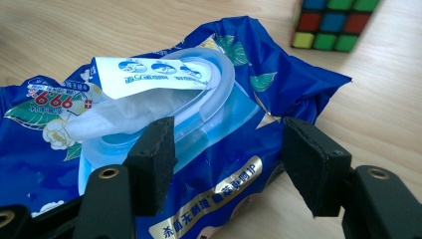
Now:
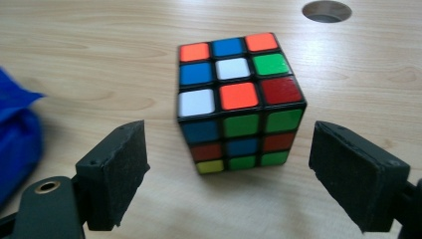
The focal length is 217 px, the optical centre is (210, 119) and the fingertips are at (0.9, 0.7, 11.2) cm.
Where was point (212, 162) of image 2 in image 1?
[306, 35]
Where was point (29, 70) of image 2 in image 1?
out of view
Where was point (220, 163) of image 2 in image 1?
[310, 38]
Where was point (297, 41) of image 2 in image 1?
out of view
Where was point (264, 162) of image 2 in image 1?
[338, 46]
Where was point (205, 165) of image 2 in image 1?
[300, 37]
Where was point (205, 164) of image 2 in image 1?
[301, 36]
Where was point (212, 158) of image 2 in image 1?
[308, 30]
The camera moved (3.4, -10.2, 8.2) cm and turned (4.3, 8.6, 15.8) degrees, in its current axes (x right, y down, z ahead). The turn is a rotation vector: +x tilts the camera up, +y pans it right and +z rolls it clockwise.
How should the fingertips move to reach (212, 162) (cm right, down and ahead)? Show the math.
Match in image 1: (306, 35)
Lens distortion: small
With the camera's turn undone = (306, 35) rotated by (-4.3, -8.6, -15.8) degrees = (246, 39)
Shift in y = 39 - 162 = -123 px
Pixels from centre = 39 - 119 = -80 px
Depth = (focal length * move down - pixels from centre * move ahead) / shift = (217 * (-10.2) - (-80) * 8.2) / (-123) = (-2213.4 - (-656)) / (-123) = -1557.4 / (-123) = 12.7 cm
Right of the camera = (x - centre x) * depth / focal length = (212 - 210) * 12.7 / 217 = 0.1 cm
Down from the camera = (y - centre y) * depth / focal length = (162 - 119) * 12.7 / 217 = 2.5 cm
Offset = (right, down, depth) - fingertips = (0.1, 2.5, 12.7) - (0.9, 0.7, 11.2) = (-0.8, 1.8, 1.5) cm
Would closing now pinch that exact spot? no
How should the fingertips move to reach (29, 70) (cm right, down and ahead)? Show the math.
Match in image 1: out of view, so can't triangulate
Depth by eye ≈ 22.6 cm
Right of the camera ≈ -19.1 cm
Down from the camera ≈ -5.2 cm
Offset = (right, down, depth) - fingertips = (-19.1, -5.2, 22.6) - (0.9, 0.7, 11.2) = (-20.0, -5.9, 11.4) cm
Would closing now pinch that exact spot? no
